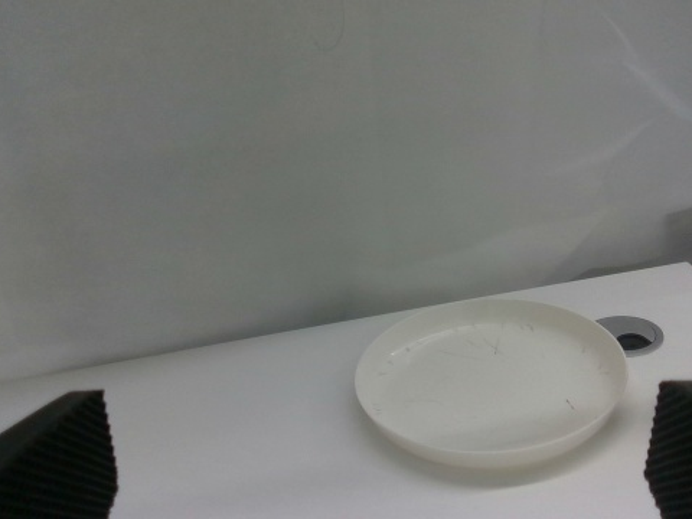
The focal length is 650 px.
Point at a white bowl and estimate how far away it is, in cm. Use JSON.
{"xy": [492, 376], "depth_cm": 45.9}
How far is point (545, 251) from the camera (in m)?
0.61
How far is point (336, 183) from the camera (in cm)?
55.6
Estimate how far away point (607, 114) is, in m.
0.57
